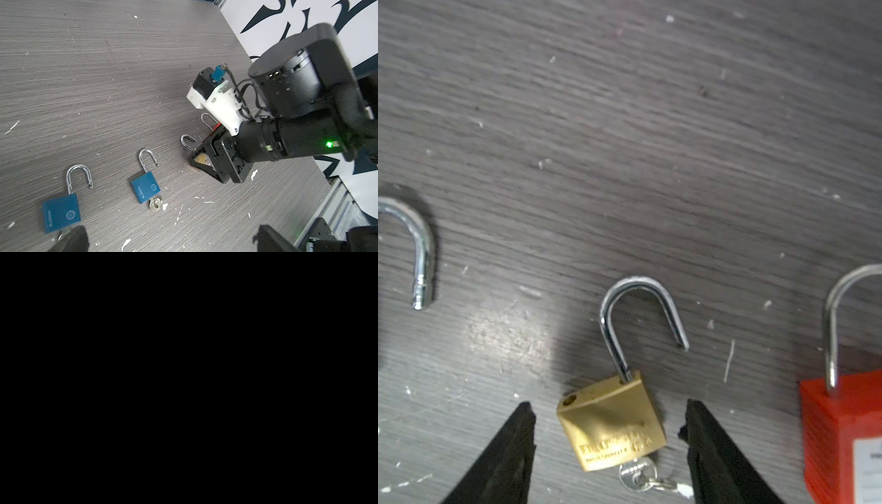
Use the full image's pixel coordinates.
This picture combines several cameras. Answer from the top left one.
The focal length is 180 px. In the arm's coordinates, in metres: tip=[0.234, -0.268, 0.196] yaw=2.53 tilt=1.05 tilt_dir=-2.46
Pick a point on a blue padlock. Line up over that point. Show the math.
Blue padlock: at (61, 215)
Where the gripper would land: (110, 242)
Offset right in the image: about -0.065 m
Offset up in the image: about 0.028 m
Image right, in the arm's axes = (cos(yaw), sin(yaw)) = (cos(2.53), sin(2.53)) = (-0.819, 0.574)
Image up, in the arm's axes = (-sin(yaw), cos(yaw)) = (-0.574, -0.819)
Move = offset right * image right + offset up * image up = -0.065 * (-0.819, 0.574) + 0.028 * (-0.574, -0.819) = (0.037, -0.060) m
Goal = tip + move = (0.234, -0.268) + (0.037, -0.060) = (0.271, -0.328) m
Distance to move = sqrt(0.037^2 + (-0.060)^2) = 0.070 m
Lined up before the move (within 0.02 m)? 0.070 >= 0.02, so no
